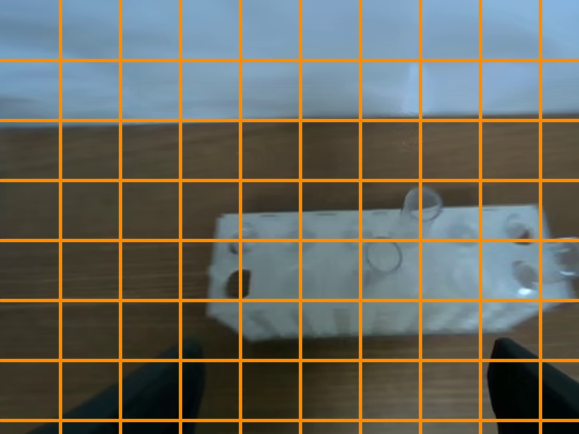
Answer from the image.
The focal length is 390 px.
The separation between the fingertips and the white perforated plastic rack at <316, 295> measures 103 mm.
